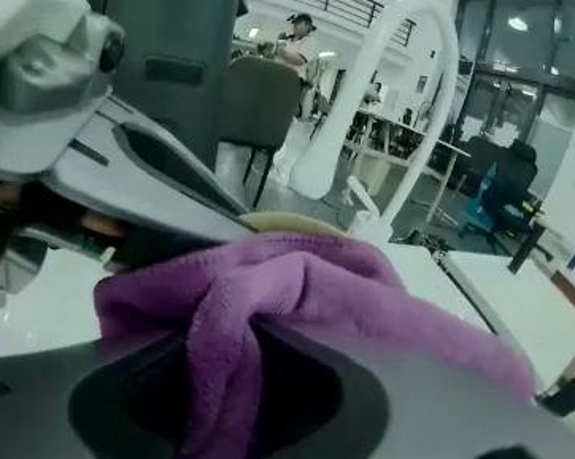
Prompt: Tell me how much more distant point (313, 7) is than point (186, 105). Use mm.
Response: 3581

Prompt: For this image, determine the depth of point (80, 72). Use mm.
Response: 49

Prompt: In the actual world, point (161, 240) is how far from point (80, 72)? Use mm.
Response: 66

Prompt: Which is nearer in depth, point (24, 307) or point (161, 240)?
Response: point (161, 240)

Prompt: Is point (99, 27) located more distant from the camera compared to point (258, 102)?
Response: no

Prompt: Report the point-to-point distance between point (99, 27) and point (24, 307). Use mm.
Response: 301

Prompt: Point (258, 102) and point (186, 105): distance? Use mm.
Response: 673

